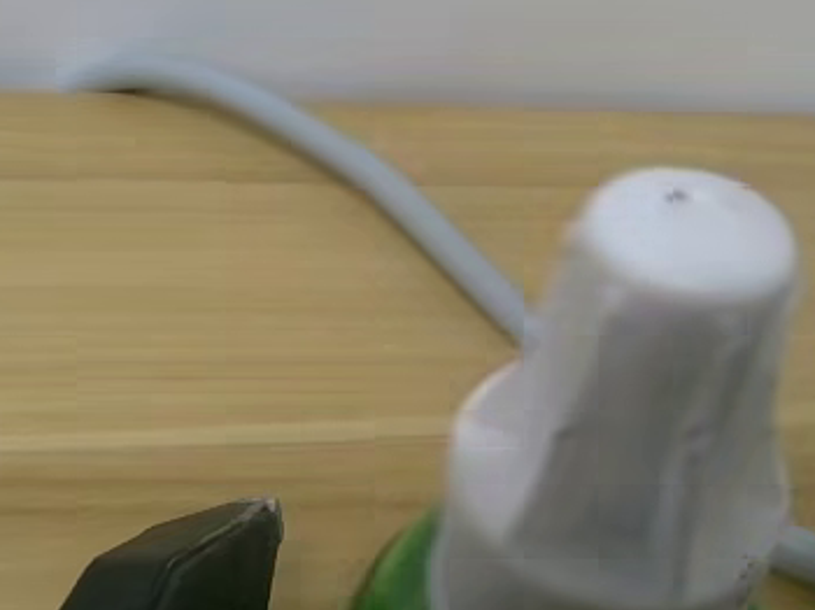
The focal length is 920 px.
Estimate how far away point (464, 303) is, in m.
0.15
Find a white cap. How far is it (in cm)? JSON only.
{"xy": [613, 518], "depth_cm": 6.1}
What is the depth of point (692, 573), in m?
0.06
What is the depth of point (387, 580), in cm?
8.4
